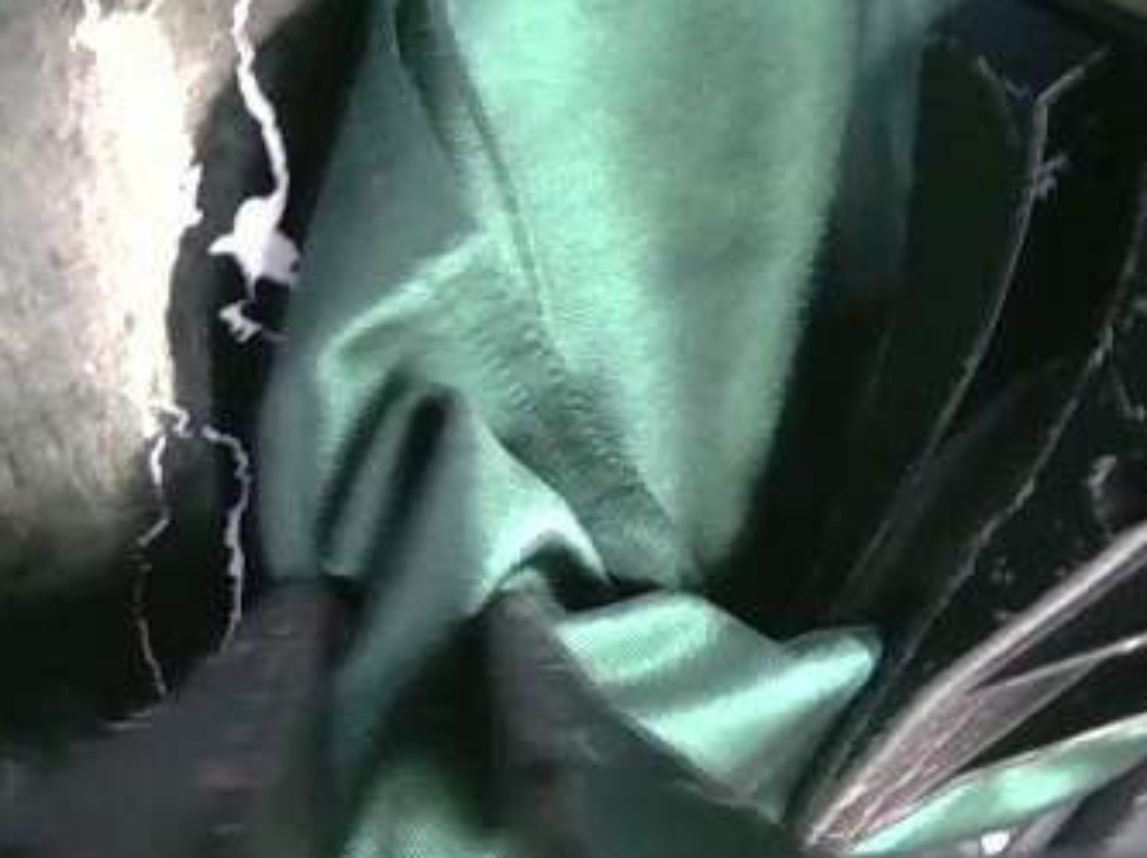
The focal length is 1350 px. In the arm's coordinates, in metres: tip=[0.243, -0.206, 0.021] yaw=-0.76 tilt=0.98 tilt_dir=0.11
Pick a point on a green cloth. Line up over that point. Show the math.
Green cloth: pixel (652, 25)
Spot straight below the gripper: (414, 624)
Error right in the image ≈ 0.044 m
Error up in the image ≈ 0.068 m
Image right, in the arm's axes = (cos(yaw), sin(yaw)) = (cos(-0.76), sin(-0.76)) = (0.725, -0.689)
Image up, in the arm's axes = (-sin(yaw), cos(yaw)) = (0.689, 0.725)
Move = error right × image right + error up × image up = 0.044 × (0.725, -0.689) + 0.068 × (0.689, 0.725) = (0.079, 0.019) m
Target = tip + move = (0.243, -0.206) + (0.079, 0.019) = (0.322, -0.187) m
Length of the move = √(0.079² + 0.019²) = 0.081 m
Already lined up (within 0.02 m)? 0.081 ≥ 0.02, so no
